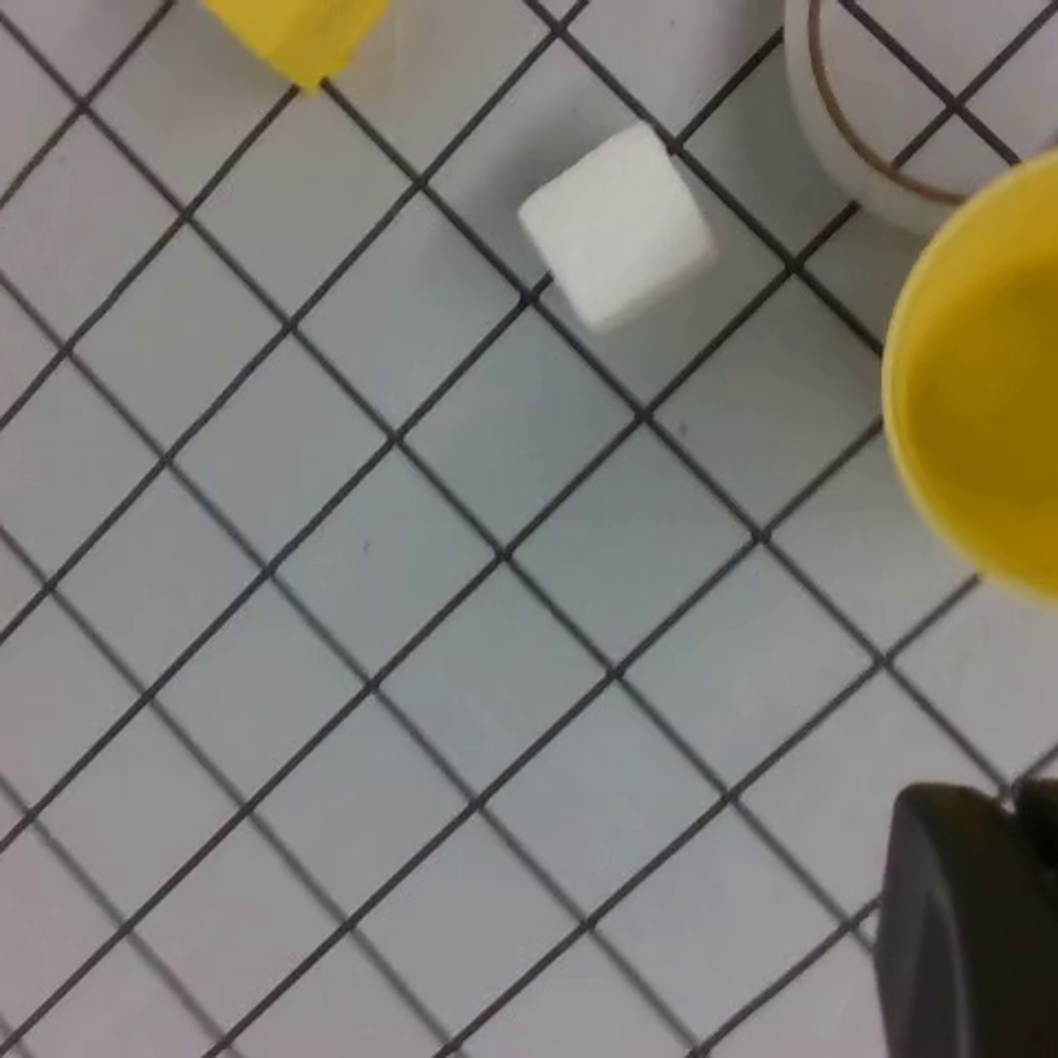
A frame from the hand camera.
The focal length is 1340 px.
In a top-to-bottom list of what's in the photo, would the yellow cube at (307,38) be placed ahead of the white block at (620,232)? yes
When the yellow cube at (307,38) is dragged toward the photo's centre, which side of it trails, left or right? left
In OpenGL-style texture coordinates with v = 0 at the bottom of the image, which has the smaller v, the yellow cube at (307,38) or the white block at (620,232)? the white block
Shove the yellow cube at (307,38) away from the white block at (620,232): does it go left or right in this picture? left
